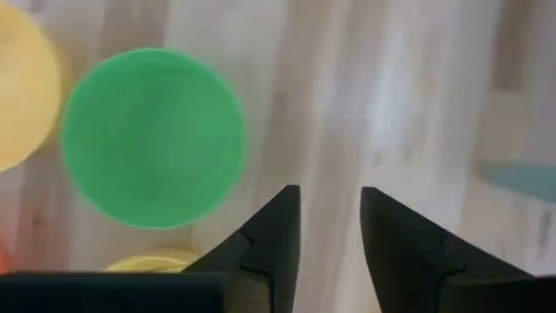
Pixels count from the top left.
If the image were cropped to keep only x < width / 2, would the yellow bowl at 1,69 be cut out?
no
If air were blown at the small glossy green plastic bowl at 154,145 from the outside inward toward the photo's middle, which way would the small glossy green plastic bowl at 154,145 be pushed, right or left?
right
